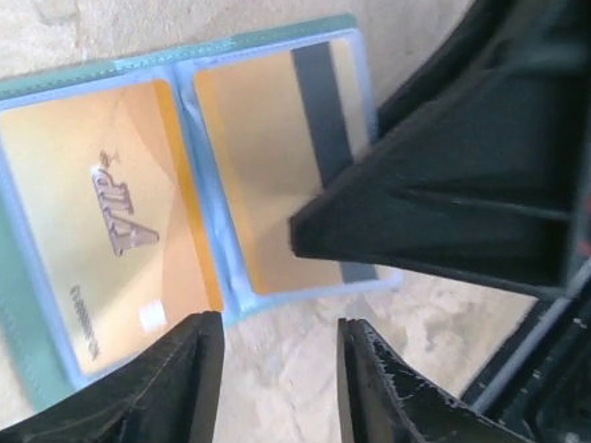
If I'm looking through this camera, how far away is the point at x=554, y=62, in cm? Maybe 13.5 centimetres.
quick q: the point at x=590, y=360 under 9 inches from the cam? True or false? false
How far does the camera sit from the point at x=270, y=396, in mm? The point at x=270, y=396 sits about 243 millimetres away.
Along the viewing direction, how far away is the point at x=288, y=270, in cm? Its depth is about 22.6 centimetres.
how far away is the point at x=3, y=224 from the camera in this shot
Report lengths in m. 0.178 metres.
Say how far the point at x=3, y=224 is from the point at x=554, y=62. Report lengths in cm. 16.2 centimetres
